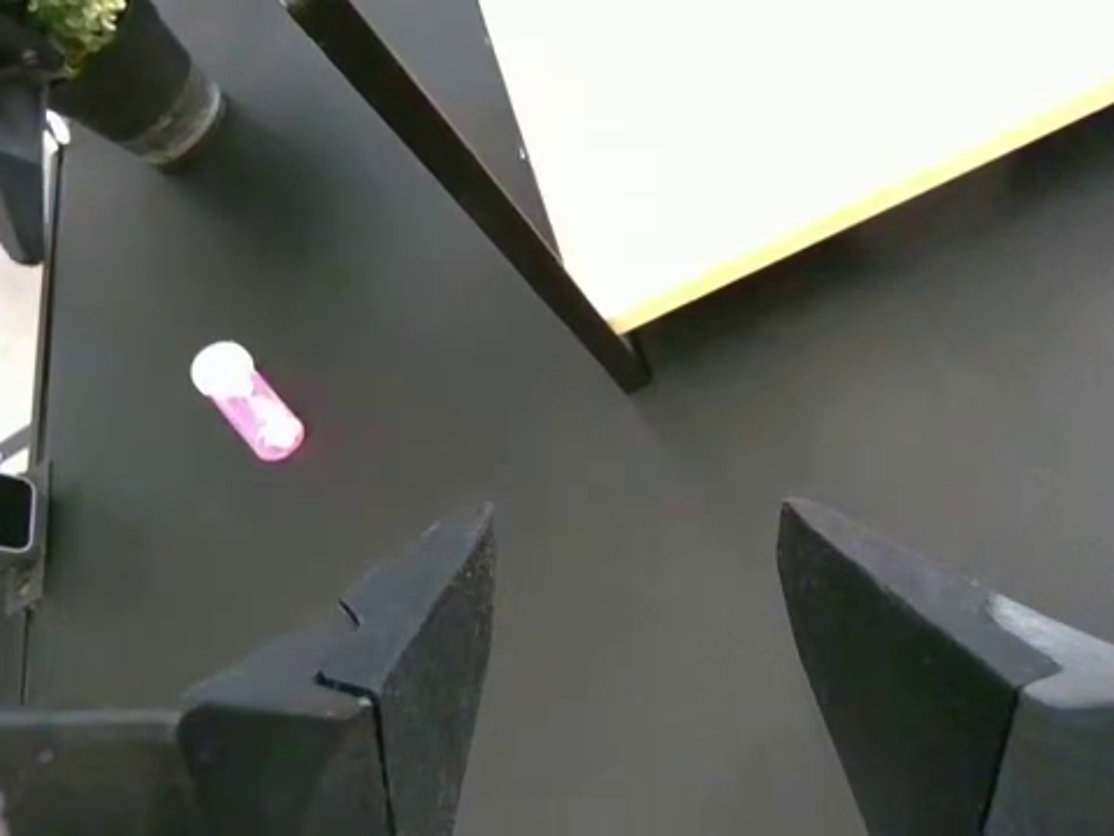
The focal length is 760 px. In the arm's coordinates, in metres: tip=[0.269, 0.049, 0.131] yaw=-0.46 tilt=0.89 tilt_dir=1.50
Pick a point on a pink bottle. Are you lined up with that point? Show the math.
Pink bottle: at (228, 379)
Where the gripper would land, going straight down: (812, 662)
Error right in the picture ≈ -0.233 m
Error up in the picture ≈ 0.129 m
Picture right, in the arm's axes = (cos(yaw), sin(yaw)) = (cos(-0.46), sin(-0.46)) = (0.896, -0.444)
Picture up, in the arm's axes = (-sin(yaw), cos(yaw)) = (0.444, 0.896)
Move = error right * picture right + error up * picture up = -0.233 * (0.896, -0.444) + 0.129 * (0.444, 0.896) = (-0.151, 0.219) m
Goal = tip + move = (0.269, 0.049) + (-0.151, 0.219) = (0.118, 0.268) m
Length of the move = sqrt((-0.151)^2 + 0.219^2) = 0.266 m
Lined up (within 0.02 m)? 0.266 >= 0.02, so no
